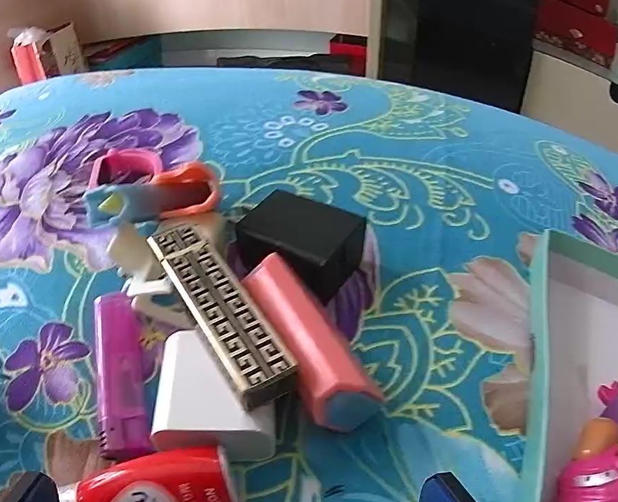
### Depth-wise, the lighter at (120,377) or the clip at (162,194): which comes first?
the lighter

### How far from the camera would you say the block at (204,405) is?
130 mm

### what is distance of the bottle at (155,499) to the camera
108 mm

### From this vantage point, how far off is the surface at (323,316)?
149 mm

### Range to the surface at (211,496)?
112 mm

